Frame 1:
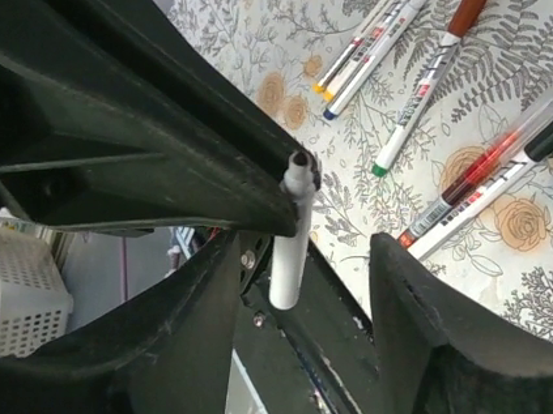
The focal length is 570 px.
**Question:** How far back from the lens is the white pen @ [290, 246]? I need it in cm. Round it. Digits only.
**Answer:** 15

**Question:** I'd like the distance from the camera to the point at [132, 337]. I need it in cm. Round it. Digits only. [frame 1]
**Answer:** 8

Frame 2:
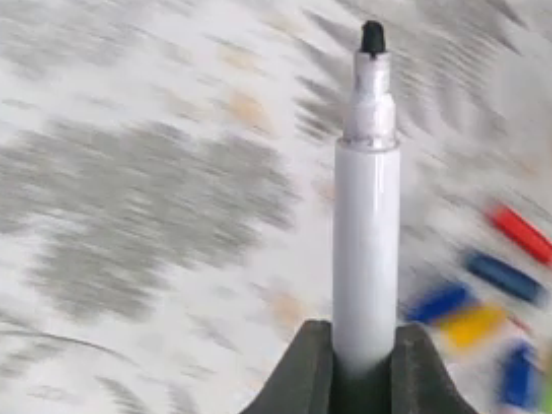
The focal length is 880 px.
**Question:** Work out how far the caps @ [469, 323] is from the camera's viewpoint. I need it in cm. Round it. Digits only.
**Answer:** 40

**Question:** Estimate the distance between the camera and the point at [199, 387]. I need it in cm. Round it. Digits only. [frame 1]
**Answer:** 9

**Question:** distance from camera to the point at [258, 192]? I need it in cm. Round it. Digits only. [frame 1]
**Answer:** 14

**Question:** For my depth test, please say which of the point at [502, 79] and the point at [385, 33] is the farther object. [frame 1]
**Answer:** point at [385, 33]

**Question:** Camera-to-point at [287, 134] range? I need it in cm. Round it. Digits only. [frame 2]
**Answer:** 41

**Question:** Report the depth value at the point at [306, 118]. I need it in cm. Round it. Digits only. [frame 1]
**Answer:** 44

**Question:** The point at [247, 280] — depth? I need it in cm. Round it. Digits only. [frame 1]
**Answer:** 47

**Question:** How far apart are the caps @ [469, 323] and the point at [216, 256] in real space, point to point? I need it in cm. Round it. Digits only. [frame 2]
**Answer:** 12

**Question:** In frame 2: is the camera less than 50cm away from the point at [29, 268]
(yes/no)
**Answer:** yes

